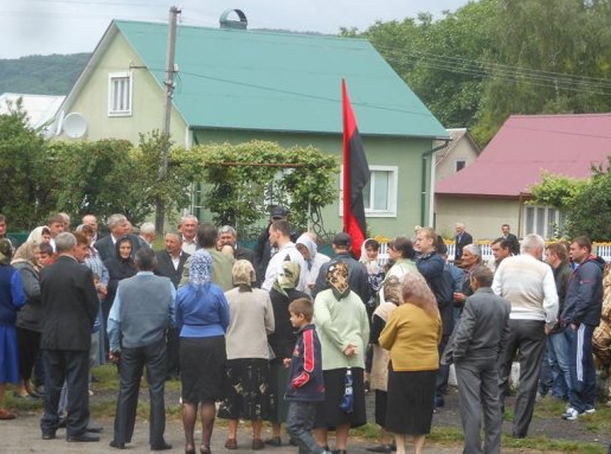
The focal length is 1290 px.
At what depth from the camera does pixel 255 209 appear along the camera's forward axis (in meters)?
32.4

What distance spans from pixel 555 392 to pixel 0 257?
6497 mm

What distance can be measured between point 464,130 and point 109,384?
61128 millimetres

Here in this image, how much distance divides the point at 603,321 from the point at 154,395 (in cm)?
556

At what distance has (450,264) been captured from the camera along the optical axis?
16.3 m

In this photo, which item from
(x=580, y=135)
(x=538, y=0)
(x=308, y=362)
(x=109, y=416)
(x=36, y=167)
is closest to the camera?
(x=308, y=362)

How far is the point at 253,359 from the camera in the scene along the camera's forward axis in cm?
1188

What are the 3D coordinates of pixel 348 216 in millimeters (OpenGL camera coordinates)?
(545, 134, -16298)

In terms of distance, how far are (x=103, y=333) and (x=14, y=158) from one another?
9.24 m

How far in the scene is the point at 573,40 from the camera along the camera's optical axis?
72027 millimetres

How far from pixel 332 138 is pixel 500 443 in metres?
31.9

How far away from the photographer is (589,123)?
177 ft

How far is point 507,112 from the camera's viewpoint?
7534cm

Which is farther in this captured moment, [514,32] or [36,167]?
[514,32]

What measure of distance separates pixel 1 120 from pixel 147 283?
45.9 feet

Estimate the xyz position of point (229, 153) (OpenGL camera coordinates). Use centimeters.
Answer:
(-191, 183, -3224)

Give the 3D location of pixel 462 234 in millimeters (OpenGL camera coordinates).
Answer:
(3238, -147, -26665)

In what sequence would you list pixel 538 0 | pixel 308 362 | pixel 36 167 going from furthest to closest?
pixel 538 0 > pixel 36 167 > pixel 308 362

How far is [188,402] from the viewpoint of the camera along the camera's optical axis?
1142cm

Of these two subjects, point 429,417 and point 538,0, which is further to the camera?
point 538,0

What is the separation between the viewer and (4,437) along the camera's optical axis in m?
12.3

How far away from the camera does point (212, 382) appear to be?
37.3 ft

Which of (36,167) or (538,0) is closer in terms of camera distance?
(36,167)
